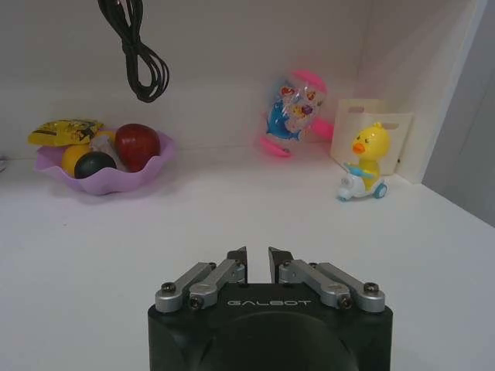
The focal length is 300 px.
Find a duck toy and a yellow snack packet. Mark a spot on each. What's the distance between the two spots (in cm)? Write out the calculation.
Duck toy: pixel (361, 182), depth ~ 47.4 cm
Yellow snack packet: pixel (60, 133), depth ~ 49.2 cm
Offset in the image plane ~ 49.3 cm
Depth offset = 49.2 - 47.4 = 1.8 cm
Straight-line distance = sqrt(offset in the image plane**2 + depth offset**2) = sqrt(49.3**2 + 1.8**2) = 49.3 cm
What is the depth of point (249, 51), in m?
0.597
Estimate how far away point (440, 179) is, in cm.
95.3
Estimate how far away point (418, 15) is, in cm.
51.1
